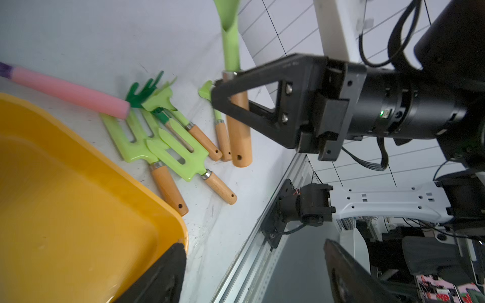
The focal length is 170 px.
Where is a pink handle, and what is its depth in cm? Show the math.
Location: (71, 93)
Endpoints: (67, 101), (73, 84)
Size in pixels = √((73 - 67)² + (101 - 84)²) = 18 px
True size ≈ 2.1 cm
Distance from the camera = focal length · true size / size in pixels = 170 · 2.1 / 18 = 19.8 cm
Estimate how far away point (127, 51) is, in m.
0.285
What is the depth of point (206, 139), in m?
0.334
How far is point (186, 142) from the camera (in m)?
0.308
